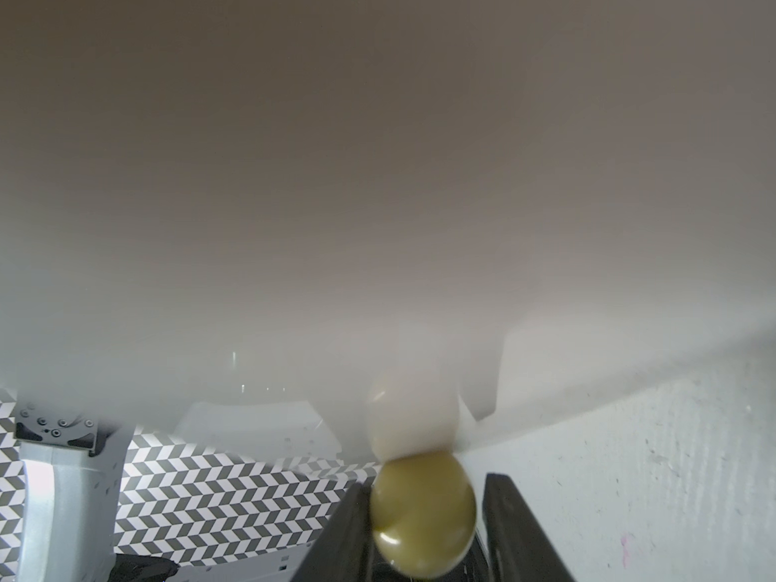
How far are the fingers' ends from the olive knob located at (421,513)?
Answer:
Roughly 21 millimeters
